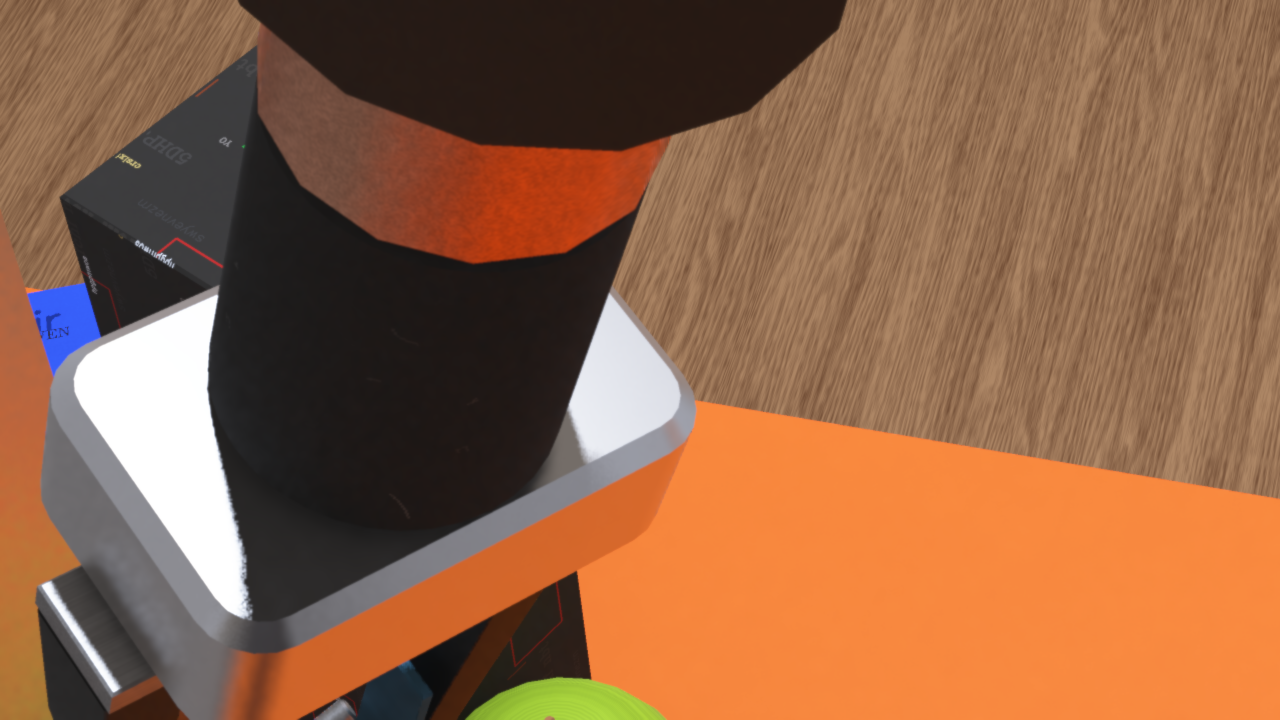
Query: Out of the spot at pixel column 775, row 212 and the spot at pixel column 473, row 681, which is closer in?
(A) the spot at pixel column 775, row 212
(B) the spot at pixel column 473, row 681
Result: B
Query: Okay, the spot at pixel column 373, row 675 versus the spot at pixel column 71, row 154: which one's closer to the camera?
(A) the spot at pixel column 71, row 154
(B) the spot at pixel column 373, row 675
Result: B
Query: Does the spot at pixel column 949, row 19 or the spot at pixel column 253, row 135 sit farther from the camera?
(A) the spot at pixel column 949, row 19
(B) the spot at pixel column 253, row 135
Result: A
